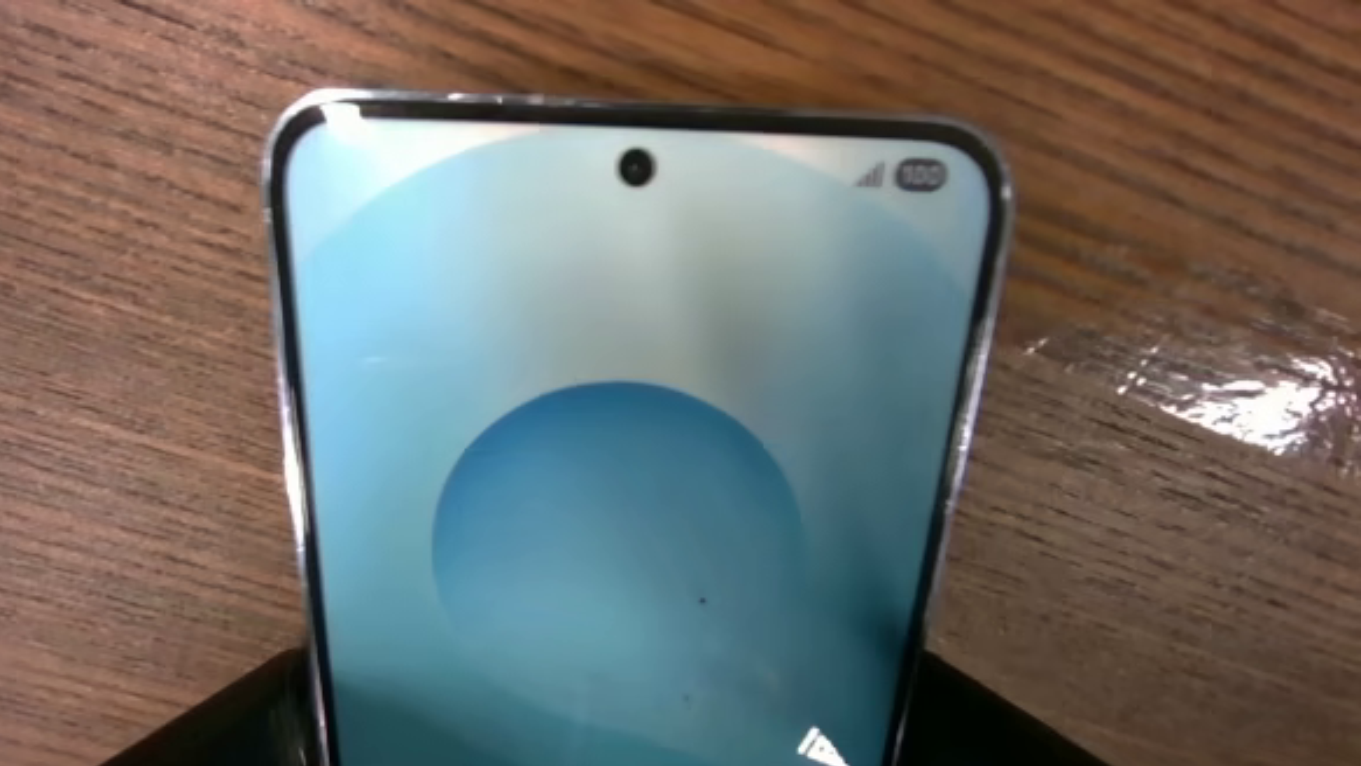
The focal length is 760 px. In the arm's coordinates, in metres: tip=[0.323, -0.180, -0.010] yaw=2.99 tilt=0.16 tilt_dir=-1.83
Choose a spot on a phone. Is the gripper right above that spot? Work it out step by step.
Phone: pixel (638, 304)
Spot straight below the gripper: (607, 691)
Gap right in the image ≈ 0.002 m
Gap up in the image ≈ 0.050 m
Image right, in the arm's axes = (cos(yaw), sin(yaw)) = (cos(2.99), sin(2.99)) = (-0.989, 0.151)
Image up, in the arm's axes = (-sin(yaw), cos(yaw)) = (-0.151, -0.989)
Move = gap right · image right + gap up · image up = 0.002 · (-0.989, 0.151) + 0.050 · (-0.151, -0.989) = (-0.010, -0.049) m
Target = tip + move = (0.323, -0.180) + (-0.010, -0.049) = (0.313, -0.229) m
Length of the move = √((-0.010)² + (-0.049)²) = 0.050 m
Lined up (within 0.02 m)? 0.050 ≥ 0.02, so no
